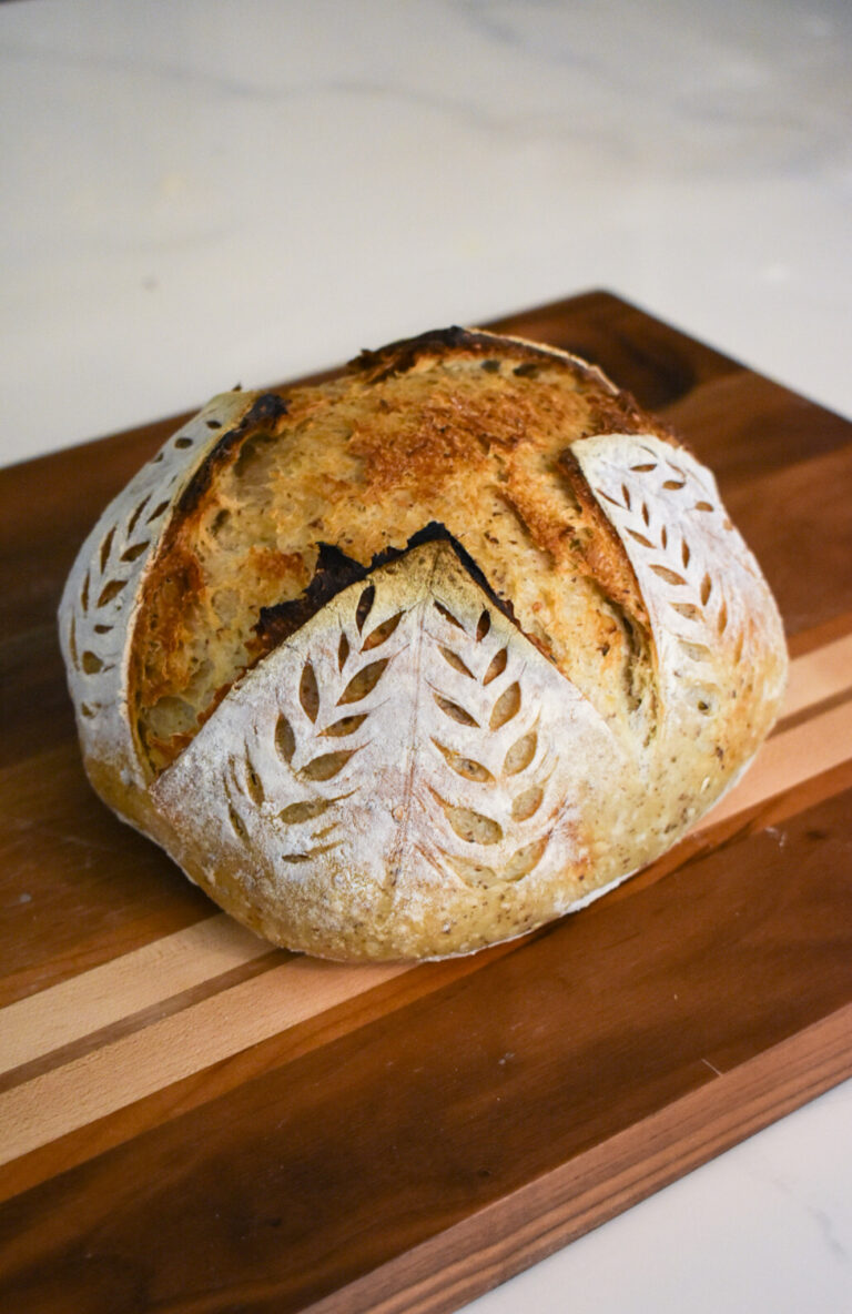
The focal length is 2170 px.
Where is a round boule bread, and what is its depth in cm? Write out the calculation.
Position in the image: (417, 649)
Opposite edges: (71, 691), (770, 597)
Apparent span = sqrt((770 - 71)^2 + (691 - 597)^2) = 705 px
Real span ≈ 22.0 cm
Distance from the camera = focal length * real span / apparent span = 2170 * 22.0 / 705 = 67.7 cm
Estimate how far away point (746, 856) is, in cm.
72.3
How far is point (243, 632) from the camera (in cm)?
67.2
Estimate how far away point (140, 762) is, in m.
0.683
